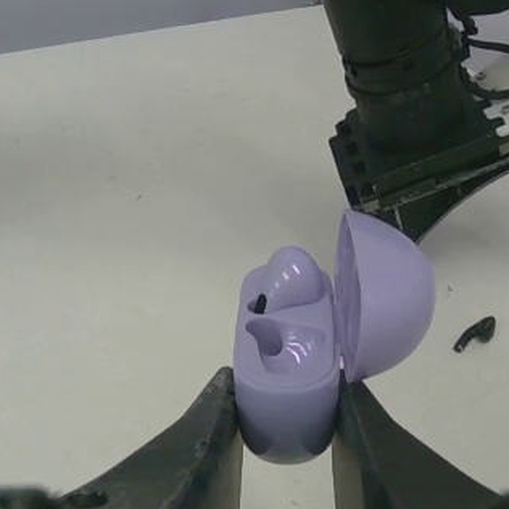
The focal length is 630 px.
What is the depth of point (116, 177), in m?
0.485
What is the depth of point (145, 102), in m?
0.577
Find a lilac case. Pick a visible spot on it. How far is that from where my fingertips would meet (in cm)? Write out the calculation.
Where the fingertips would meet: at (289, 383), depth ≈ 14.9 cm
Lilac case: at (366, 324), depth ≈ 11.0 cm
Ahead = object depth − fingertip depth = 11.0 − 14.9 = -3.9 cm
Right of the fingertips ≈ 1.4 cm
Down from the fingertips ≈ -1.5 cm
Distance = √(ahead² + right² + down²) = √((-3.9)² + 1.4² + (-1.5)²) = 4.4 cm
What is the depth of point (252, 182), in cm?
49.7
